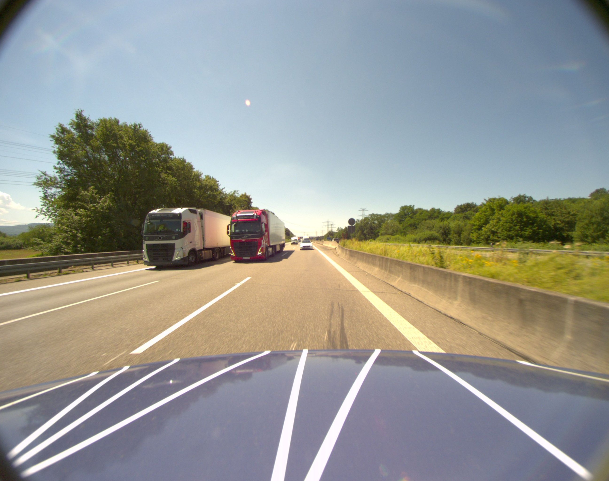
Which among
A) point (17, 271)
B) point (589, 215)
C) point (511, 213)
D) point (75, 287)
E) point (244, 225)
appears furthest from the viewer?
point (511, 213)

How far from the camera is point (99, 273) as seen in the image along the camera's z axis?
12.7 metres

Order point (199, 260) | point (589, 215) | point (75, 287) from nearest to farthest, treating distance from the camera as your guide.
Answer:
point (75, 287)
point (199, 260)
point (589, 215)

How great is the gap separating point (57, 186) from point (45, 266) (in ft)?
56.3

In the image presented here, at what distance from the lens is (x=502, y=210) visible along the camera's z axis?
45518 mm

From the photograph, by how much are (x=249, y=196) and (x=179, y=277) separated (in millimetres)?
59583

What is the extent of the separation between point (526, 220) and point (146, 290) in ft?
180

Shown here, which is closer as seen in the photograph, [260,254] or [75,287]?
[75,287]

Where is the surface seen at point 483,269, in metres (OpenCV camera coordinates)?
(4.97, 0.73, 5.97)

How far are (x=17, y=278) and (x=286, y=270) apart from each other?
1338cm

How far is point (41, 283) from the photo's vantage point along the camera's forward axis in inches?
384

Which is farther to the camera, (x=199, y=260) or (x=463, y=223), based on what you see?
(x=463, y=223)

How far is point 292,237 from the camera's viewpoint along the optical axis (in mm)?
77900

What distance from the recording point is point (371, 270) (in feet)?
29.2

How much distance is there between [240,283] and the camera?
8.46 metres

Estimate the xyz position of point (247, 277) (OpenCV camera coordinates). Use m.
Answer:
(-2.63, 1.56, 9.74)

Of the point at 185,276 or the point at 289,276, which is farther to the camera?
the point at 185,276

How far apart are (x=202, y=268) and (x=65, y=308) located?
26.5ft

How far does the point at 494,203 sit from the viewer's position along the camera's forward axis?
46.3 metres

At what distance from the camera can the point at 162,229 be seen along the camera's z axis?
14011mm

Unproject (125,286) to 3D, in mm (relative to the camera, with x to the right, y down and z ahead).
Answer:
(-7238, 1753, 8566)

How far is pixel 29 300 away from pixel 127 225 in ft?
61.0

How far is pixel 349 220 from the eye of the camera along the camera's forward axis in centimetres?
2180
